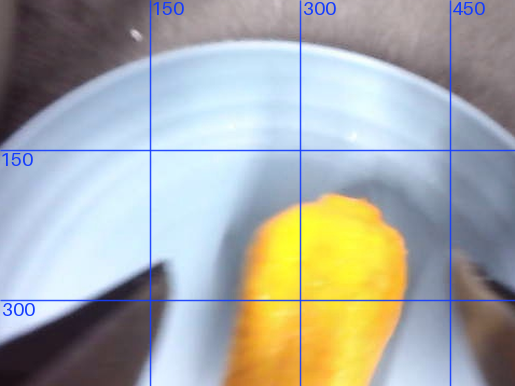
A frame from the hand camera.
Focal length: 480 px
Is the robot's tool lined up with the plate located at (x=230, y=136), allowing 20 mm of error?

nope

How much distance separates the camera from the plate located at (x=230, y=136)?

150 mm

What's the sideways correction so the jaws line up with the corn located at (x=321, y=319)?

right by 2 mm

